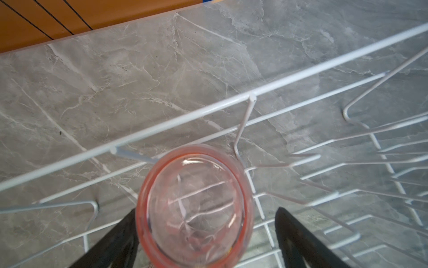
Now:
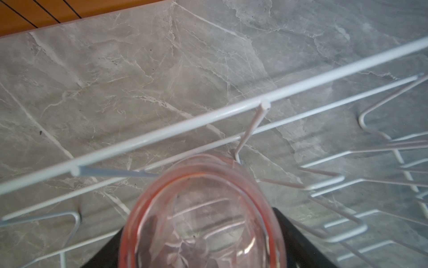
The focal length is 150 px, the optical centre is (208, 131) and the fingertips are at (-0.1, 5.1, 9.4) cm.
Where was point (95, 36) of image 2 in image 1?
[107, 45]
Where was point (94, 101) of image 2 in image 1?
[107, 103]
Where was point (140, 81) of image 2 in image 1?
[148, 85]
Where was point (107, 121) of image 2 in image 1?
[119, 121]
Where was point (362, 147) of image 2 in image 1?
[344, 135]
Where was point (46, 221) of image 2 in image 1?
[67, 210]
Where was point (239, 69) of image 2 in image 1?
[235, 71]
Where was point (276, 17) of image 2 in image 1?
[268, 25]
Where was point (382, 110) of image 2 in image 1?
[364, 104]
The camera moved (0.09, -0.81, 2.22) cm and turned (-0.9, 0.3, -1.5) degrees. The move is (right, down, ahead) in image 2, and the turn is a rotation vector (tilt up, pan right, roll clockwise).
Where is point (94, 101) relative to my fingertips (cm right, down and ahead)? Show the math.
In image 1: (107, 103)
Lens distortion: small
Corrected for the turn = (107, 103) rotated by (0.9, -0.3, 1.5) degrees = (106, 98)
Disparity in x = 106 - 94 = 12 px
Pixels from centre = 106 - 208 = -102 px
Depth = (focal length · move right - pixels from centre · move ahead) / disparity = (150 · 0.09 - (-102) · 2.22) / 12 = (13.5 - (-226.44)) / 12 = 239.94 / 12 = 20.0 cm
Right of the camera ≈ -15.2 cm
Down from the camera ≈ -3.8 cm
Offset = (right, down, depth) - fingertips = (-15.2, -3.8, 20.0) - (-0.1, 5.1, 9.4) = (-15.1, -8.9, 10.6) cm
Between the fingers? no
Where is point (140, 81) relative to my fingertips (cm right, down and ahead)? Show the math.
In image 1: (148, 85)
Lens distortion: small
Corrected for the turn = (148, 85) rotated by (0.9, -0.3, 1.5) degrees = (148, 81)
Disparity in x = 148 - 140 = 8 px, too small to triangulate
Depth by eye ≈ 19.4 cm
Right of the camera ≈ -8.8 cm
Down from the camera ≈ -6.0 cm
Offset = (right, down, depth) - fingertips = (-8.8, -6.0, 19.4) - (-0.1, 5.1, 9.4) = (-8.7, -11.1, 10.0) cm
Between the fingers? no
